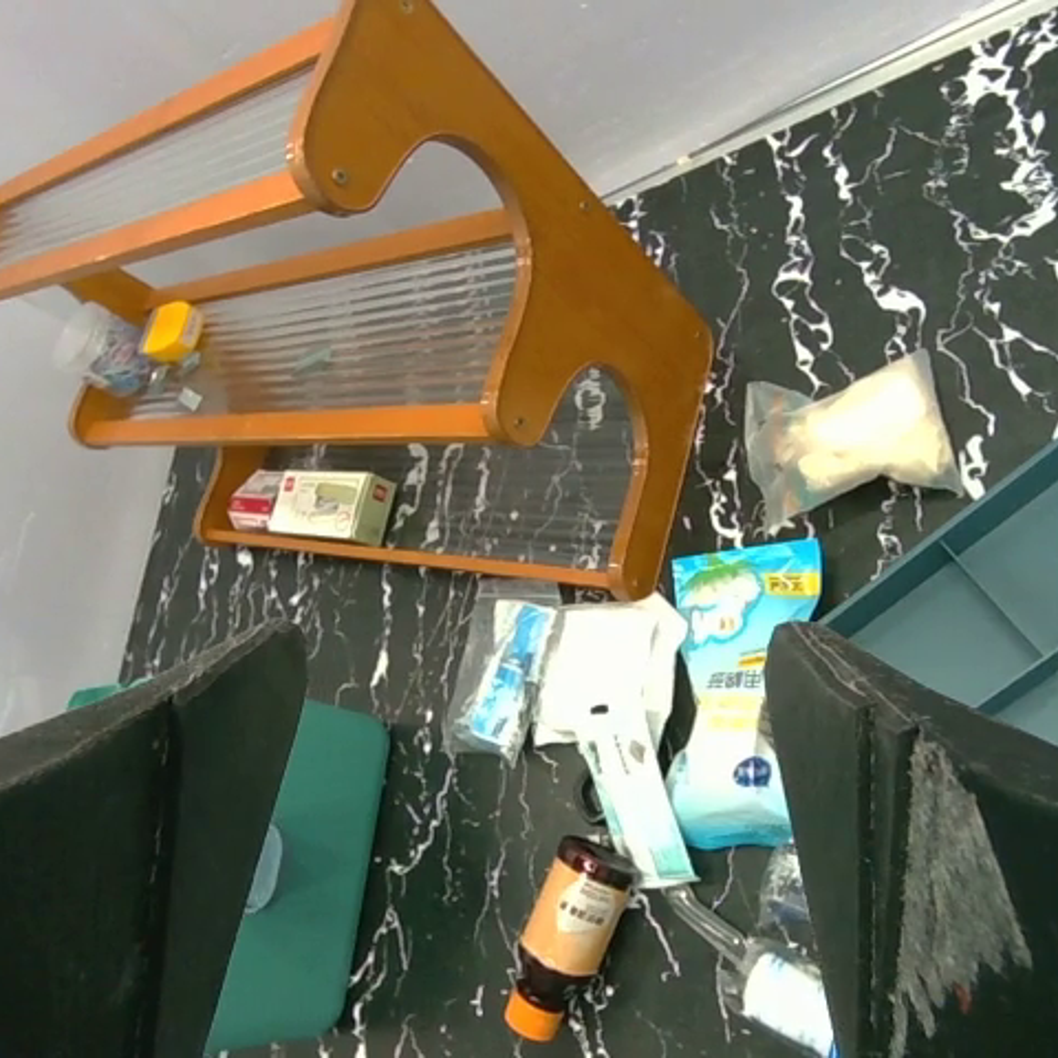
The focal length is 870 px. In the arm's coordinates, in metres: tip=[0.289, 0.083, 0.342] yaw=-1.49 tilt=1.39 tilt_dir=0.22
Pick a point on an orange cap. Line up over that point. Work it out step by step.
Orange cap: at (532, 1023)
Spot straight below the gripper: (976, 835)
Error right in the picture ≈ -0.227 m
Error up in the picture ≈ -0.077 m
Picture right, in the arm's axes = (cos(yaw), sin(yaw)) = (cos(-1.49), sin(-1.49)) = (0.081, -0.997)
Picture up, in the arm's axes = (-sin(yaw), cos(yaw)) = (0.997, 0.081)
Move = error right × picture right + error up × picture up = -0.227 × (0.081, -0.997) + (-0.077) × (0.997, 0.081) = (-0.095, 0.220) m
New position = tip + move = (0.289, 0.083) + (-0.095, 0.220) = (0.194, 0.303) m
Length of the move = √((-0.095)² + 0.220²) = 0.240 m
Already lined up (within 0.02 m)? 0.240 ≥ 0.02, so no
